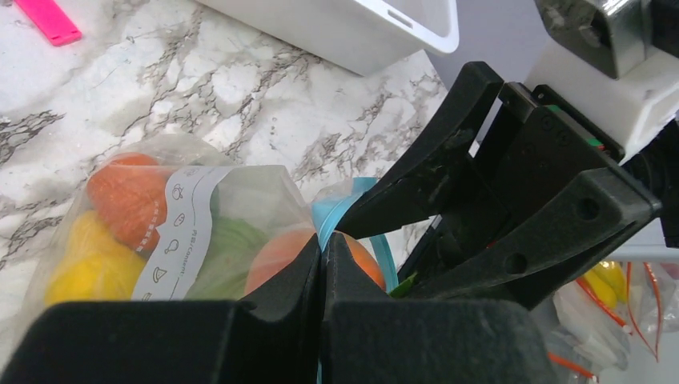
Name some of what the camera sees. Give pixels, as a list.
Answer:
- zipper (335,214)
- red-orange fruit (275,252)

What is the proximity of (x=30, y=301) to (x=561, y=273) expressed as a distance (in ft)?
1.152

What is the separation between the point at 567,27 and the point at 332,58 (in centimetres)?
38.3

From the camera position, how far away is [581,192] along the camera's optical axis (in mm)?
118

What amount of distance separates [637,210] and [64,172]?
380mm

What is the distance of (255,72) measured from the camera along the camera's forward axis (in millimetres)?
423

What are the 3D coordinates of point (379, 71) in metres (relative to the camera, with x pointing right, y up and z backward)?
(0.059, 0.202, -0.562)

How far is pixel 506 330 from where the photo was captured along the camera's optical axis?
3.2cm

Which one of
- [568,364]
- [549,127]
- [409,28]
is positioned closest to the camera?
[549,127]

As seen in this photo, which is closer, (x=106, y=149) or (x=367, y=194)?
(x=367, y=194)

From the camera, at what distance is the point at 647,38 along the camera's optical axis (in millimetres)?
110

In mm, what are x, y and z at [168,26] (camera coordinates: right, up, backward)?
(-187, 183, -370)

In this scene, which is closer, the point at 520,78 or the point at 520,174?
the point at 520,174

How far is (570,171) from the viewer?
0.446 feet

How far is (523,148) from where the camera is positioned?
156 mm

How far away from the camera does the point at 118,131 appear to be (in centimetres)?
32.3

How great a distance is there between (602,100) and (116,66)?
1.270 ft

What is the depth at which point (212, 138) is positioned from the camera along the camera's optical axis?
376 mm
